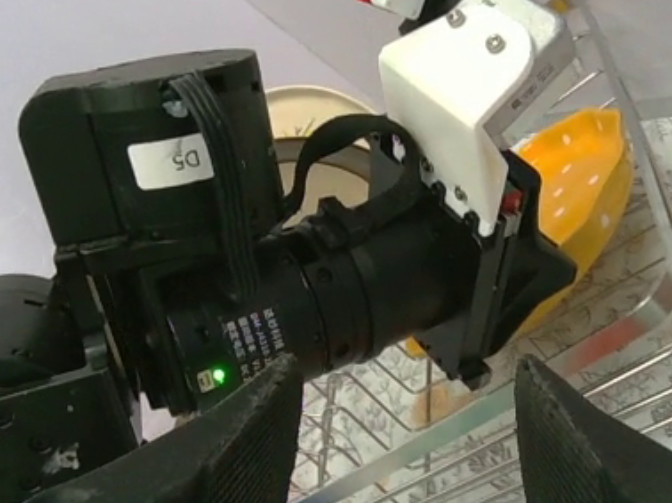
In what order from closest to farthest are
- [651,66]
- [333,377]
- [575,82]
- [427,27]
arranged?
[427,27] < [651,66] < [575,82] < [333,377]

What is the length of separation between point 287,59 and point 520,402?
2.175ft

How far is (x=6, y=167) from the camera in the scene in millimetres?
644

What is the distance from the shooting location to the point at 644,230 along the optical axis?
42.0 centimetres

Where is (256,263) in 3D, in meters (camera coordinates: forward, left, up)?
(0.237, 0.026, -0.004)

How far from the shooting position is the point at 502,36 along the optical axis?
20.5cm

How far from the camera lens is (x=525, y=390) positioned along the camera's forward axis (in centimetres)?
12.8

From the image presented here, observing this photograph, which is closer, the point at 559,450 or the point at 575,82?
the point at 559,450

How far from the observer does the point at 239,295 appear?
0.227m

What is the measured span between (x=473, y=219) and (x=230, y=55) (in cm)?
9.5

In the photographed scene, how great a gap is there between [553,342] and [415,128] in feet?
0.809

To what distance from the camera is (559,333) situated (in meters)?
0.436

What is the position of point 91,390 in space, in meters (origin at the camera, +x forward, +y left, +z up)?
(0.205, 0.069, -0.040)

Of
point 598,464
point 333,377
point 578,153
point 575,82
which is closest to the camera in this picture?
point 598,464

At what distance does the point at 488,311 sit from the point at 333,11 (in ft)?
1.539

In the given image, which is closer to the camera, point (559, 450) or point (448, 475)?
point (559, 450)

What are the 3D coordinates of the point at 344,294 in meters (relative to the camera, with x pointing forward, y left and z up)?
(0.241, -0.003, -0.015)

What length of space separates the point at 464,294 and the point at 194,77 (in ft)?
0.409

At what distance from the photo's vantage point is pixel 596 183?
0.367m

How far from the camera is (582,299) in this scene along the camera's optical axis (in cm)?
43.3

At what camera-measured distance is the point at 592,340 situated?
26.4 cm

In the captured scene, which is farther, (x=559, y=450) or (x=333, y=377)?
(x=333, y=377)

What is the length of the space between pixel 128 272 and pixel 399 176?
4.09 inches
